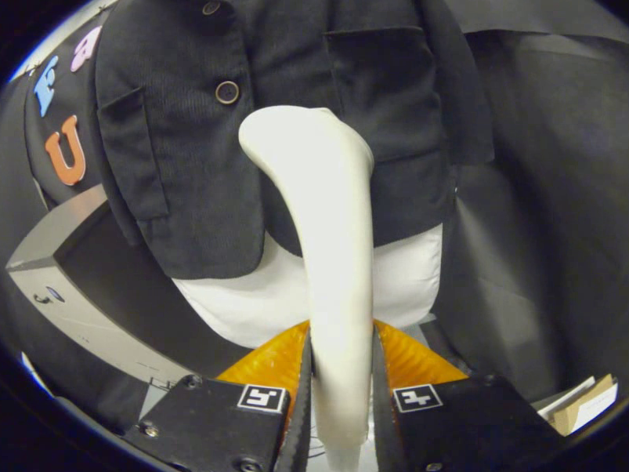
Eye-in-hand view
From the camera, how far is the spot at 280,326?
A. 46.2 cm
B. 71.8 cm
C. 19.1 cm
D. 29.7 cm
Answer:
D
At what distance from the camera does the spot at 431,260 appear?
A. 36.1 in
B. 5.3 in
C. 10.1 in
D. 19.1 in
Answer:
C
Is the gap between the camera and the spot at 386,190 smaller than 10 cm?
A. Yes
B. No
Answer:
B
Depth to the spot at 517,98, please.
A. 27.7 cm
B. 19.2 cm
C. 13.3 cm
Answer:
A
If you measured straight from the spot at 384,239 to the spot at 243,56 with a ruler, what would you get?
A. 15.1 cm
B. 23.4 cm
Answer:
B
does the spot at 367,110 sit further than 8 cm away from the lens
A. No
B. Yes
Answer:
B
